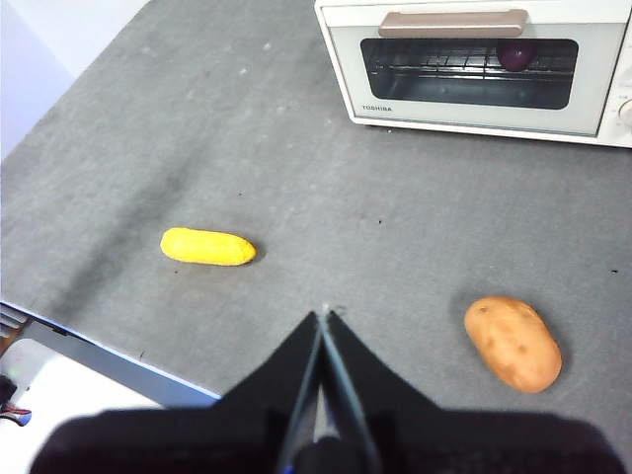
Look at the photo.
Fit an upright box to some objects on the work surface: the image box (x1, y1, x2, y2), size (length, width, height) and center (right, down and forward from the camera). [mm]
1. yellow corn cob: [160, 227, 256, 266], [124, 38, 41], [-133, 19, 569] mm

